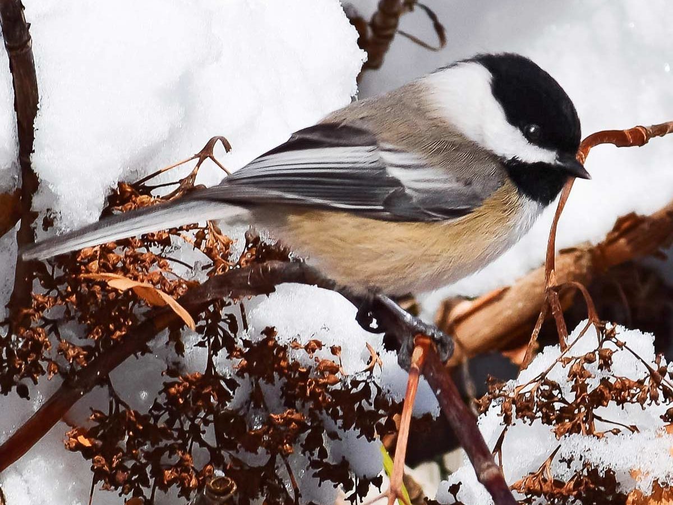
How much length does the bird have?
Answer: 12.8 centimeters.
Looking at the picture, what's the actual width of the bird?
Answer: 5.3 centimeters.
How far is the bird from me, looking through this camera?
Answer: 28.0 centimeters.
